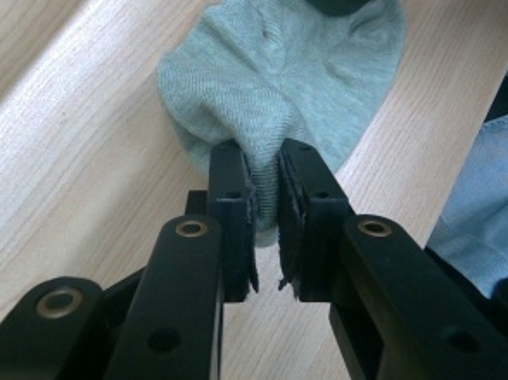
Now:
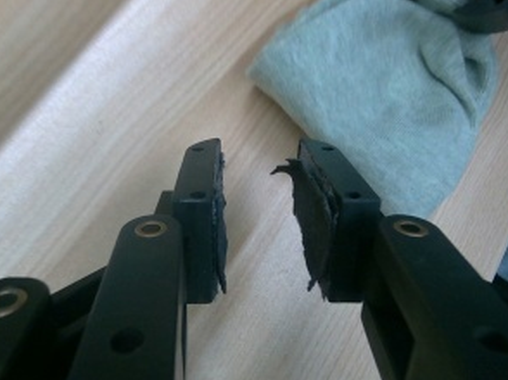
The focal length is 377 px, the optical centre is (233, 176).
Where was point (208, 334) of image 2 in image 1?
hidden
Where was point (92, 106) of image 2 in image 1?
[55, 99]
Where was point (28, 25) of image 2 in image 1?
out of view
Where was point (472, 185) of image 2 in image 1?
[407, 163]
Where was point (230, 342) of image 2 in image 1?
hidden
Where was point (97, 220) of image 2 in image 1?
[63, 201]
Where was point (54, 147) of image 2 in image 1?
[22, 137]
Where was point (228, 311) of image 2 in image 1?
hidden
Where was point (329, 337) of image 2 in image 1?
[274, 300]
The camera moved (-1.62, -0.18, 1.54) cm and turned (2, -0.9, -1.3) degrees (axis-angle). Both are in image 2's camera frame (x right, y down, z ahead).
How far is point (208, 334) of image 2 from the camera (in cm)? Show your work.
Match in image 1: hidden, so can't triangulate
Depth ≈ 12.2 cm
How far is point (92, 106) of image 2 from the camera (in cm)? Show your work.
Match in image 1: (55, 99)
Lens distortion: small
Without the rotation = (55, 99) rotated by (-2, 0.9, 1.3) degrees = (65, 109)
Shift in x = 65 - 92 = -27 px
Pixels from centre = 65 - 233 = -168 px
Depth = (focal length * move right - pixels from centre * move ahead) / shift = (377 * (-1.62) - (-168) * 1.54) / (-27) = (-610.74 - (-258.72)) / (-27) = -352.02 / (-27) = 13.0 cm
